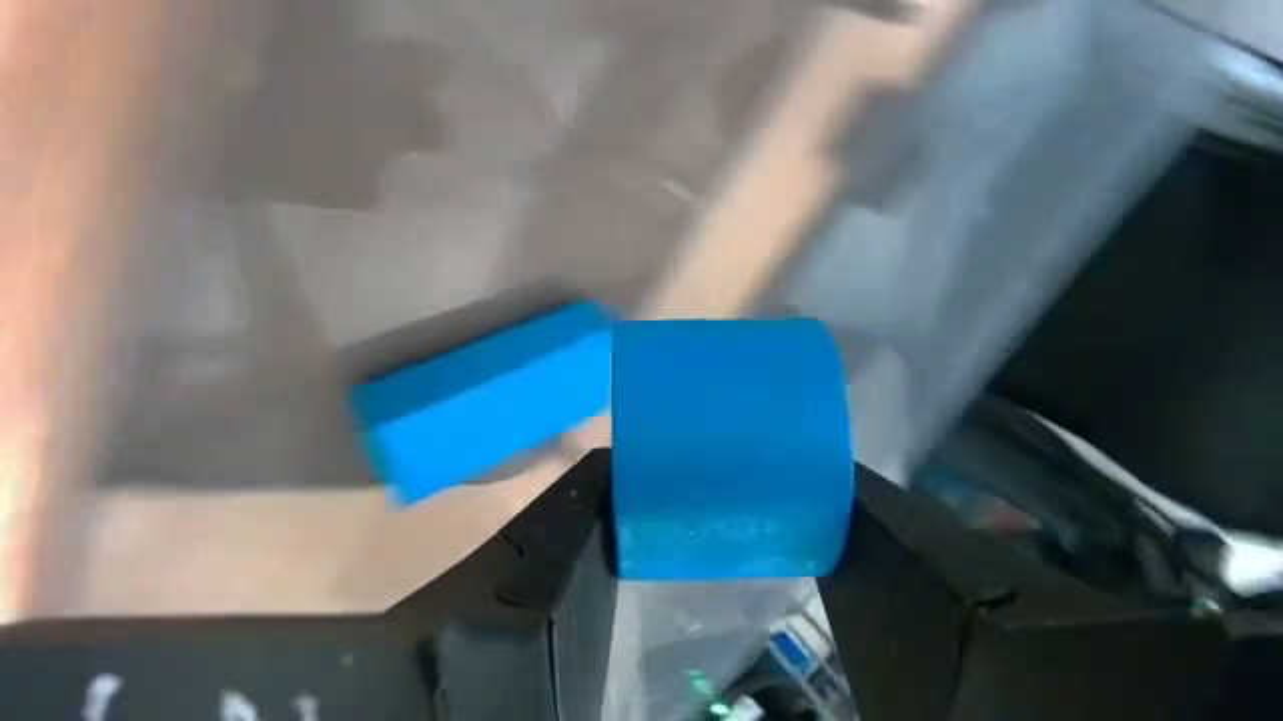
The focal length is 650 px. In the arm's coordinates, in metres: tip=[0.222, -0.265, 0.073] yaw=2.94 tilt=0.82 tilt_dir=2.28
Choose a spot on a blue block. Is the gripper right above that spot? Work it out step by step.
Blue block: pixel (478, 403)
Going straight down, the gripper lands at: (534, 319)
Gap right in the picture: about -0.019 m
Gap up in the picture: about -0.008 m
Picture right, in the arm's axes = (cos(yaw), sin(yaw)) = (cos(2.94), sin(2.94)) = (-0.980, 0.200)
Picture up, in the arm's axes = (-sin(yaw), cos(yaw)) = (-0.200, -0.980)
Move = gap right * picture right + gap up * picture up = -0.019 * (-0.980, 0.200) + (-0.008) * (-0.200, -0.980) = (0.020, 0.004) m
Goal = tip + move = (0.222, -0.265) + (0.020, 0.004) = (0.242, -0.261) m
Length of the move = sqrt(0.020^2 + 0.004^2) = 0.02040 m
Lined up (within 0.02 m)? 0.02040 >= 0.02, so no
